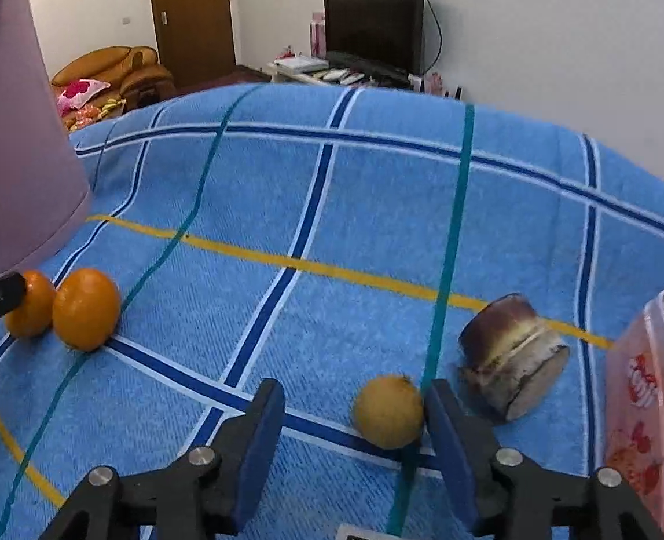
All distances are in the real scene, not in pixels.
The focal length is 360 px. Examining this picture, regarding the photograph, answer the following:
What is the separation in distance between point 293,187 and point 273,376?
0.109 metres

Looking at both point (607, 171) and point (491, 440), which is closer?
point (491, 440)

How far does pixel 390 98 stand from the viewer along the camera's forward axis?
205 millimetres

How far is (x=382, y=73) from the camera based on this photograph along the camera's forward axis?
1.498 meters

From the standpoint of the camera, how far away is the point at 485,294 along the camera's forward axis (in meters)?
0.162

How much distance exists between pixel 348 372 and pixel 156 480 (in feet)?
0.297

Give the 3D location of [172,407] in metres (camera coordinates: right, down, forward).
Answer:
(-0.067, 0.055, 0.129)

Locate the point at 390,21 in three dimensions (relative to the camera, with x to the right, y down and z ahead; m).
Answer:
(0.246, -1.147, 1.325)

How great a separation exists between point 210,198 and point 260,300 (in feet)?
0.283

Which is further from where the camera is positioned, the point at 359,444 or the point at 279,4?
the point at 279,4

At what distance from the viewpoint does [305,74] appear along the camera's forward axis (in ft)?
5.885

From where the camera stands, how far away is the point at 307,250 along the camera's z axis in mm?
188

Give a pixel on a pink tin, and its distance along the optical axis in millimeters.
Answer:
(637, 390), 97 millimeters

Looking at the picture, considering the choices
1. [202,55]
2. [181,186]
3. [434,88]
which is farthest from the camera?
[202,55]

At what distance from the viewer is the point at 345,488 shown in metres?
0.106

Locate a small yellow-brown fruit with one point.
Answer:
(388,410)

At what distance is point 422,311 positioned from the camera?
161 millimetres

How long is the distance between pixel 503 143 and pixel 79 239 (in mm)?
296

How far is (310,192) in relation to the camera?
198mm
